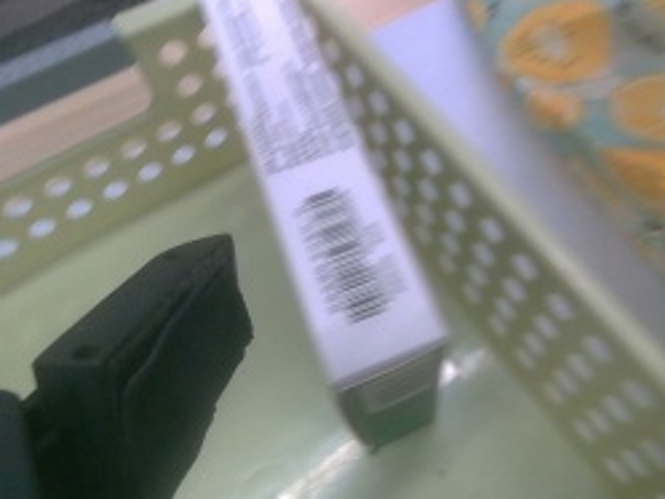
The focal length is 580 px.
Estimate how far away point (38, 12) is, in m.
1.19
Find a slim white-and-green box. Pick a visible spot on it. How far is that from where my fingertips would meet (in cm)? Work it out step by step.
Where the fingertips would meet: at (466, 265), depth: about 11.4 cm
Slim white-and-green box: at (337, 238), depth: about 14.2 cm
Ahead = object depth - fingertip depth = 14.2 - 11.4 = 2.8 cm
Right of the fingertips: about -2.9 cm
Down from the fingertips: about -0.5 cm
Straight-line distance = sqrt(ahead^2 + right^2 + down^2) = sqrt(2.8^2 + (-2.9)^2 + (-0.5)^2) = 4.1 cm
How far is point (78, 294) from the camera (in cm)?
23.4
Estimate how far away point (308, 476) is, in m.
0.20
